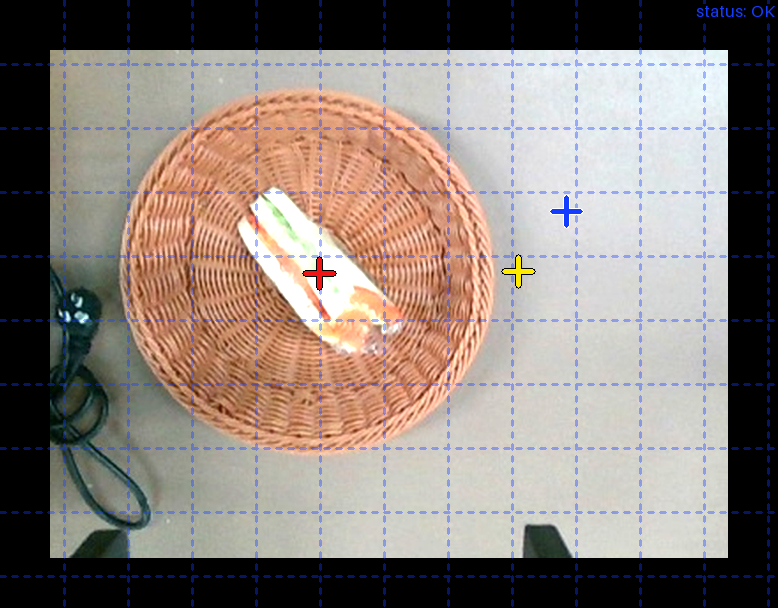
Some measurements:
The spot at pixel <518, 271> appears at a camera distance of 591 millimetres.
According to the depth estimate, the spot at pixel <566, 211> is 579 millimetres from the camera.
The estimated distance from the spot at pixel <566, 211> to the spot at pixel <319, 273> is 218 millimetres.
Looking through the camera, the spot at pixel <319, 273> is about 540 millimetres away.
